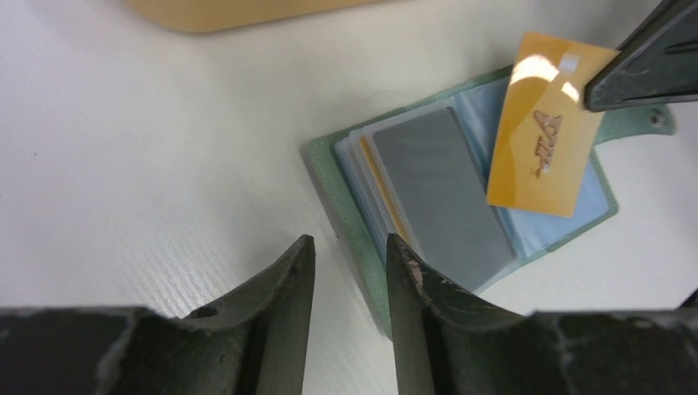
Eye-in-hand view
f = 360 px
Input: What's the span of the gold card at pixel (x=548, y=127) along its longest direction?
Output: My estimate is 0.084 meters.
